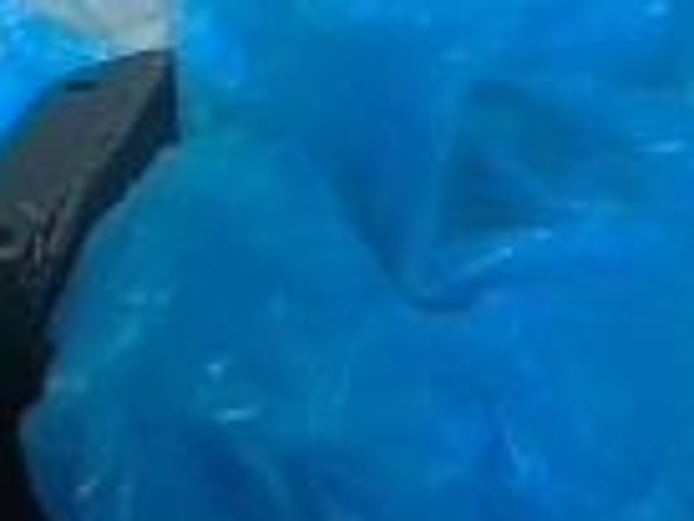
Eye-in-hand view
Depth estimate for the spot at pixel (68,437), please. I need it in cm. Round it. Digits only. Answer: 7
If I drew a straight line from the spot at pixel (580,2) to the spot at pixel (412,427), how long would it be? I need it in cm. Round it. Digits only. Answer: 5
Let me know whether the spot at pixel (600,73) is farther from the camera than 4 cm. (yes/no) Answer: yes
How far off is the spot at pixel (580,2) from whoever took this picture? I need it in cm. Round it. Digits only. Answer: 10
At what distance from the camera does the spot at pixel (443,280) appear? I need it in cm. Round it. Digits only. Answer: 9
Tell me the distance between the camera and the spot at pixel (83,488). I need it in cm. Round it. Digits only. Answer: 7
